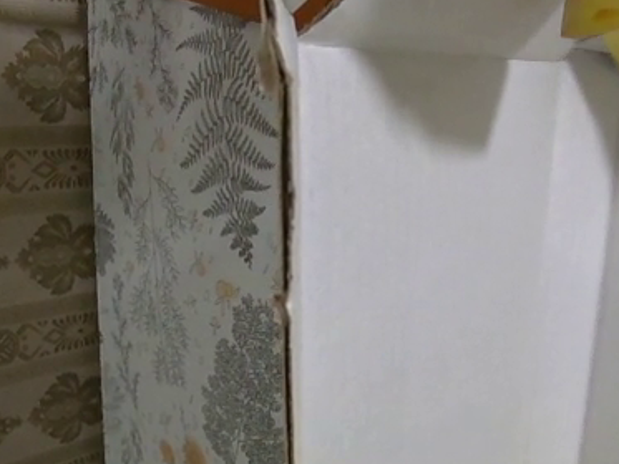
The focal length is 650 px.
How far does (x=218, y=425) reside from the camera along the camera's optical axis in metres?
0.430

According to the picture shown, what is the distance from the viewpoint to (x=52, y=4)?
0.487 meters

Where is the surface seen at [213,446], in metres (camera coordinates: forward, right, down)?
(0.437, -0.067, 0.149)

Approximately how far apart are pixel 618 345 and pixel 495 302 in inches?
2.99

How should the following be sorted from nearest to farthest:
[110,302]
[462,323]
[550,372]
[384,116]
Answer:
[384,116] → [462,323] → [550,372] → [110,302]

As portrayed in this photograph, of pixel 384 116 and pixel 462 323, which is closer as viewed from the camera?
pixel 384 116

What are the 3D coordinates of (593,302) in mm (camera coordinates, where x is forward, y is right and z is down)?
(217, 94, 24)

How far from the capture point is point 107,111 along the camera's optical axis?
484 millimetres

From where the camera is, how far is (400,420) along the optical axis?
5.58 inches

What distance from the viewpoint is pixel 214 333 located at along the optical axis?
1.371ft

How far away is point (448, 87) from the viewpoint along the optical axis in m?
0.140

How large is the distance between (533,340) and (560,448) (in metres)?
0.055

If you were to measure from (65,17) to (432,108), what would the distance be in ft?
1.438

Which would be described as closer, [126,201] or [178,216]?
[178,216]

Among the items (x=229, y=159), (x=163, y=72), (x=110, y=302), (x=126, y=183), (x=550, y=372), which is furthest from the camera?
(x=110, y=302)

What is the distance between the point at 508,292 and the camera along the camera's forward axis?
0.174 m

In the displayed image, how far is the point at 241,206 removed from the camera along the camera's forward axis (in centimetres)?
38.2

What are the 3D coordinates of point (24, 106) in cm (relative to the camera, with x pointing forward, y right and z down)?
(48.5, -21.6, -9.4)

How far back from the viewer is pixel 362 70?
120 millimetres

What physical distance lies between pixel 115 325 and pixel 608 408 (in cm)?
39.8

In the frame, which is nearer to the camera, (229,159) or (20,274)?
(229,159)

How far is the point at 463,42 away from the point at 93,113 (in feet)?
1.368

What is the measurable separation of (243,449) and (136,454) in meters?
0.158
